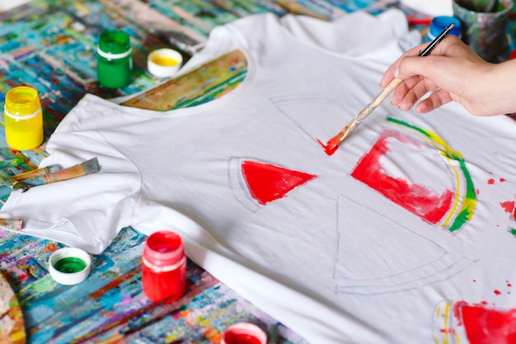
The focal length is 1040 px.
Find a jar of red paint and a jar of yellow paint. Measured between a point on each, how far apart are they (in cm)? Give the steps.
Jar of red paint: at (164, 266), depth ≈ 86.1 cm
Jar of yellow paint: at (23, 118), depth ≈ 99.1 cm
Offset in the image plane ≈ 19.5 cm
Depth offset = 99.1 - 86.1 = 13.0 cm
Straight-line distance = sqrt(offset in the image plane^2 + depth offset^2) = sqrt(19.5^2 + 13.0^2) = 23.4 cm
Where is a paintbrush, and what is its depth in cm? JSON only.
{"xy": [377, 101], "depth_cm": 99.0}
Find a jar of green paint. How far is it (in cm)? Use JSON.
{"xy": [114, 59], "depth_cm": 108.4}
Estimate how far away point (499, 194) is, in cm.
100.3
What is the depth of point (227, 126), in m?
1.040
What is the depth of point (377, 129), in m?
1.059
